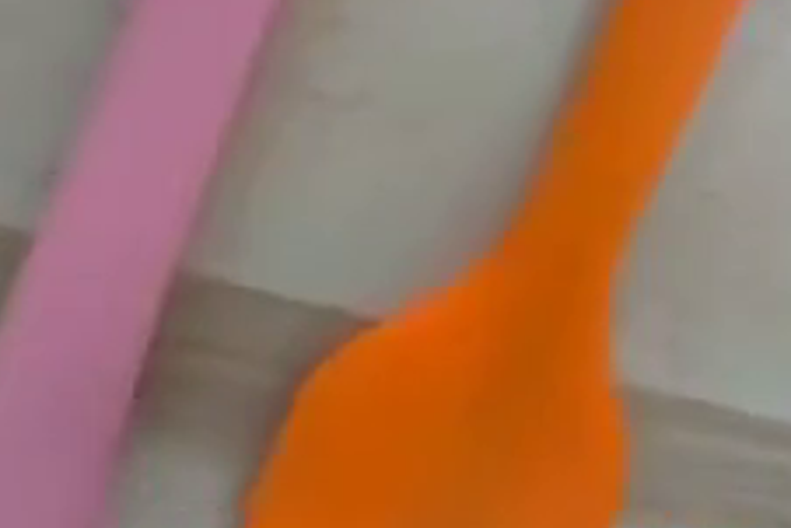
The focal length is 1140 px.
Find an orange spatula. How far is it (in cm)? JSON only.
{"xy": [470, 498], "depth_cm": 12.1}
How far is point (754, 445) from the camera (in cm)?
12.3
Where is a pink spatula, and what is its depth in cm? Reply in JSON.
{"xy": [106, 309], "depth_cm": 11.2}
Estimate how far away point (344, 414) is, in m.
0.117
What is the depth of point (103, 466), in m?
0.119
